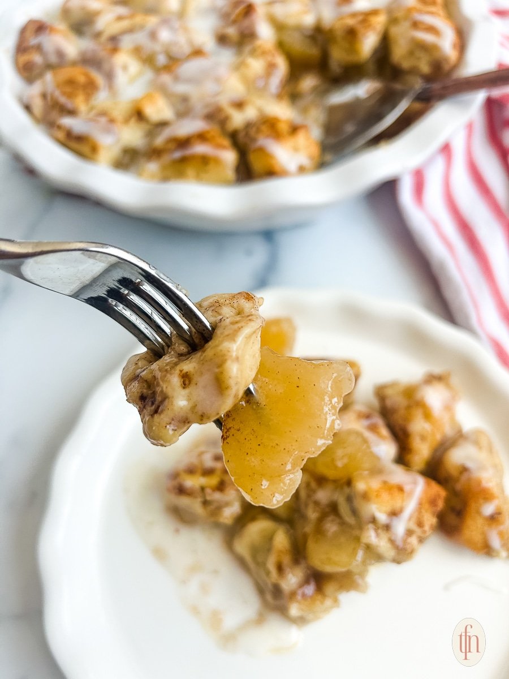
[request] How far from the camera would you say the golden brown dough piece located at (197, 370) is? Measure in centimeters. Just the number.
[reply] 26
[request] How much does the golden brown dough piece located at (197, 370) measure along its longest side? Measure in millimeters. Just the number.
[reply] 44
